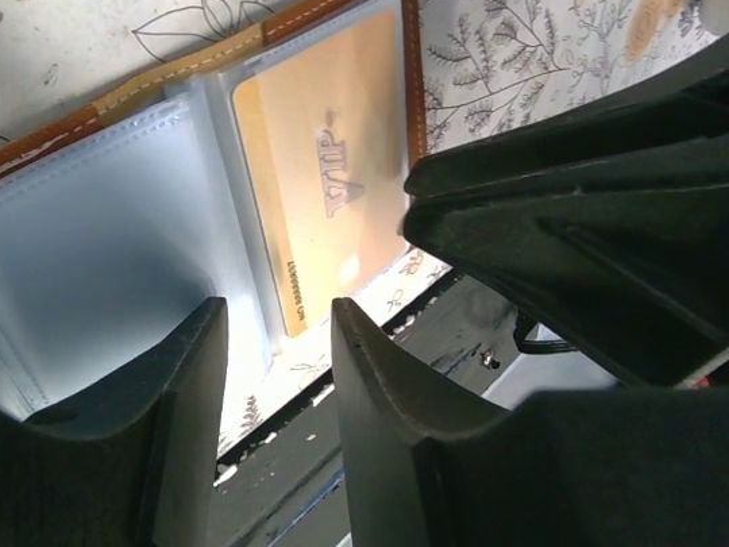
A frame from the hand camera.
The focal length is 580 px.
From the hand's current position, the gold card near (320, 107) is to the right.
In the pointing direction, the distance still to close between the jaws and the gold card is 4 cm.
